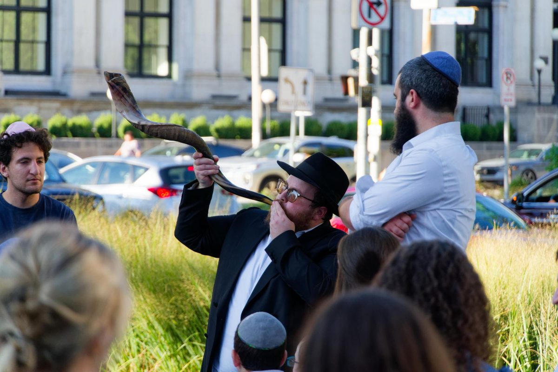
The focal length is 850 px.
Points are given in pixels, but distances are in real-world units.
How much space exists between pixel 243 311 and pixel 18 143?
5.94ft

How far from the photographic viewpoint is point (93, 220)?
30.4ft

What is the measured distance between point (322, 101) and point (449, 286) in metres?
33.1

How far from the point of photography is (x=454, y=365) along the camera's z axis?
7.20 ft

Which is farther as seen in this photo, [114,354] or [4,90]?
[4,90]

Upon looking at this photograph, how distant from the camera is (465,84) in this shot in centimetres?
3903

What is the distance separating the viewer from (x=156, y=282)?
640 centimetres

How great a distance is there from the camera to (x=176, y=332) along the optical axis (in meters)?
6.02

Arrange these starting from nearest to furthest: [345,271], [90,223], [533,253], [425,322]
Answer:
[425,322]
[345,271]
[533,253]
[90,223]

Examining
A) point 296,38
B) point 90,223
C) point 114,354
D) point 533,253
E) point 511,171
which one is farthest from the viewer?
point 296,38

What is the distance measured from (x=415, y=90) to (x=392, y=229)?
2.06 ft

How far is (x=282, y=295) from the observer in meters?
3.79

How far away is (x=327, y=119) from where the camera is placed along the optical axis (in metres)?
34.5

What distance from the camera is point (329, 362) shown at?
163cm

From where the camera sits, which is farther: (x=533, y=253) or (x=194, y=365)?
(x=533, y=253)

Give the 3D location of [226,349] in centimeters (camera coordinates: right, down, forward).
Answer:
(-24, 75, 386)

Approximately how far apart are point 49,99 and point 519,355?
27.0 m

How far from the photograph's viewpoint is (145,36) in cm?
3419

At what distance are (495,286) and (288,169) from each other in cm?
274

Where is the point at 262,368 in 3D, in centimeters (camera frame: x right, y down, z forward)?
(-6, 66, 309)

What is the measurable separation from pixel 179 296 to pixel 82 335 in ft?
14.6

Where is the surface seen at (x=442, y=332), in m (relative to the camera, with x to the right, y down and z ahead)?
(0.42, 0.37, 2.16)

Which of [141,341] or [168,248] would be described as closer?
[141,341]
